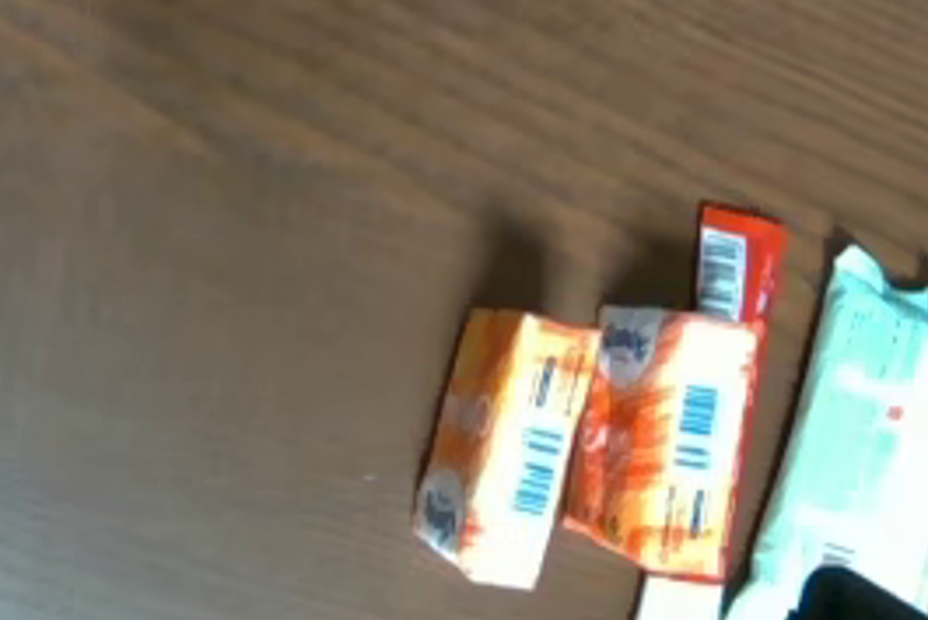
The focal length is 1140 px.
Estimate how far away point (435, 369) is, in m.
0.363
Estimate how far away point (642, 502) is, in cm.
32.7
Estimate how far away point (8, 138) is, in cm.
33.6
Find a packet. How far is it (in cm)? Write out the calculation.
Position in the image: (488, 492)
Edge pixels: (467, 575), (537, 315)
Apparent size = √((537 − 467)² + (575 − 315)²) = 269 px
Physical size ≈ 7.4 cm
Depth = focal length × physical size / apparent size = 1140 × 7.4 / 269 = 31.4 cm
